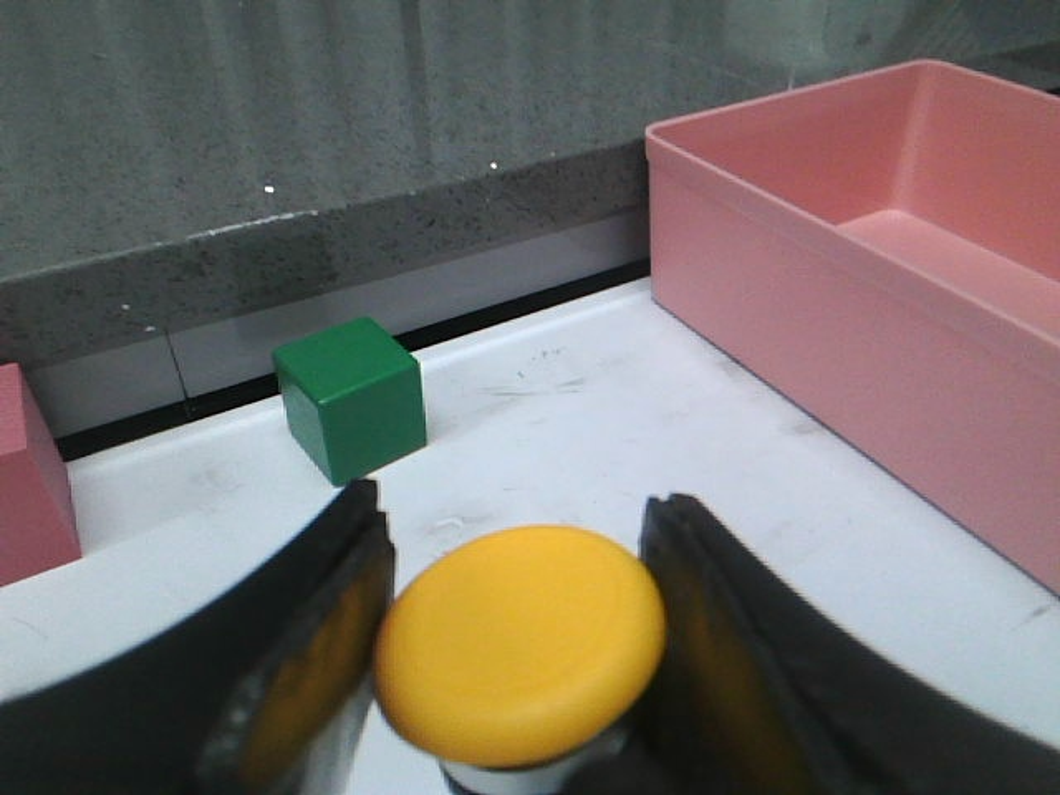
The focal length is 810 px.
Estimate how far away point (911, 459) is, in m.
0.351
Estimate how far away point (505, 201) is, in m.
0.421
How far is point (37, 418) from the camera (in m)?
0.337
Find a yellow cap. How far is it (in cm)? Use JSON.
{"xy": [520, 645], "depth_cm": 9.8}
